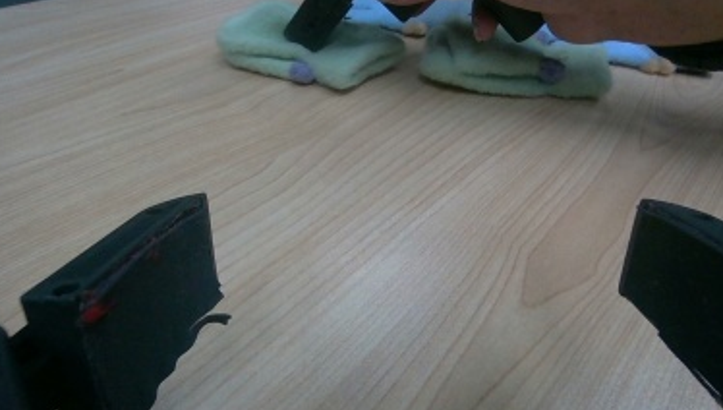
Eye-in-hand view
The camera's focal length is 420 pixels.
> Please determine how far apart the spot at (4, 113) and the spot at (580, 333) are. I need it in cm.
That's roughly 30.7 cm.
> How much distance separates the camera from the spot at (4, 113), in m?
Somewhere near 0.242 m.
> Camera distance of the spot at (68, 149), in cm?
21.4 cm from the camera.
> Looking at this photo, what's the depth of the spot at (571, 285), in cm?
It's about 15.1 cm away.
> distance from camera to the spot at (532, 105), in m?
Around 0.245 m.
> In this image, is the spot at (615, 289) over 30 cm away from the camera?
No
